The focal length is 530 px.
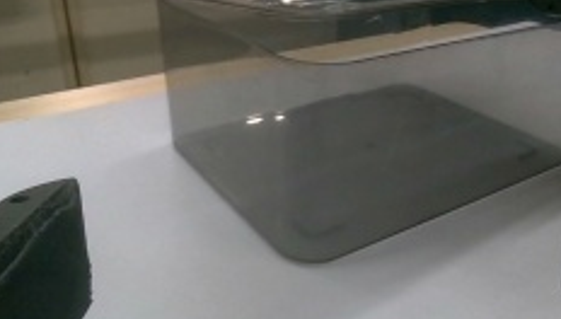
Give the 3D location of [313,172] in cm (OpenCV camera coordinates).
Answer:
(1.3, 0.6, 21.8)

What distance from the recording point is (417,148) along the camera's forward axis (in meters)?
0.242

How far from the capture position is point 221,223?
268 millimetres

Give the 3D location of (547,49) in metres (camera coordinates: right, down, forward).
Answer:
(0.134, -0.055, 0.265)

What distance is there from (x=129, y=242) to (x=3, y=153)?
0.134 meters

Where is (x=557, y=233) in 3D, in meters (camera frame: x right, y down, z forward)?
(0.142, 0.038, 0.270)

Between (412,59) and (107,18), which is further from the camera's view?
(107,18)

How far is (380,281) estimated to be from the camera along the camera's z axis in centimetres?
23.3

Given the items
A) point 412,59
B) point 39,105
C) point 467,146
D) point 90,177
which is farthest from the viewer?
point 39,105

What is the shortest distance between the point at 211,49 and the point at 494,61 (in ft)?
0.437

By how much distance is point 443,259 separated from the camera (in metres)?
0.248

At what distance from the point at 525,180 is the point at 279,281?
0.174m

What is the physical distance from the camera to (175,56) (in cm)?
29.5

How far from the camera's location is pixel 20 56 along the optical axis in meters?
1.360

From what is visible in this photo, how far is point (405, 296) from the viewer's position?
0.226 meters

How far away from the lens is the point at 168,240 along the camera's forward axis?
0.835ft

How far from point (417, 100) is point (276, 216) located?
80mm

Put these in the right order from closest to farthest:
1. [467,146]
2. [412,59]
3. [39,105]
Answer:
1. [412,59]
2. [467,146]
3. [39,105]

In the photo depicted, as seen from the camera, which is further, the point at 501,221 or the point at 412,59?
the point at 501,221

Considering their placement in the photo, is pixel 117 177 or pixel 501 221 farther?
pixel 117 177

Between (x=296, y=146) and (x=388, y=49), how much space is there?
0.053 meters

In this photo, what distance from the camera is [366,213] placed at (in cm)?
24.1

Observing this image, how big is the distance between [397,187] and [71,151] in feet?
0.687
